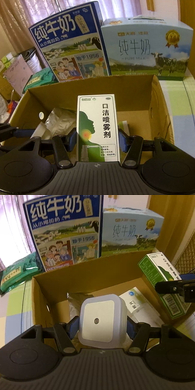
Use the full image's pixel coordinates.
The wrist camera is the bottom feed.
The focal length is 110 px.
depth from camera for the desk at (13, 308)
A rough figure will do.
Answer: 306 millimeters
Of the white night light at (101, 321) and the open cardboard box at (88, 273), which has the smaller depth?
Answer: the white night light
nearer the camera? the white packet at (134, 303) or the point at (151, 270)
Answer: the point at (151, 270)
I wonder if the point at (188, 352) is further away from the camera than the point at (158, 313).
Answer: nope
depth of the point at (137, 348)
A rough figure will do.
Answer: 60 millimeters
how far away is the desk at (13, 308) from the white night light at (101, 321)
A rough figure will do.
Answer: 351 millimeters
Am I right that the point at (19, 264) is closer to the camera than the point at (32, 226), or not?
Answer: nope
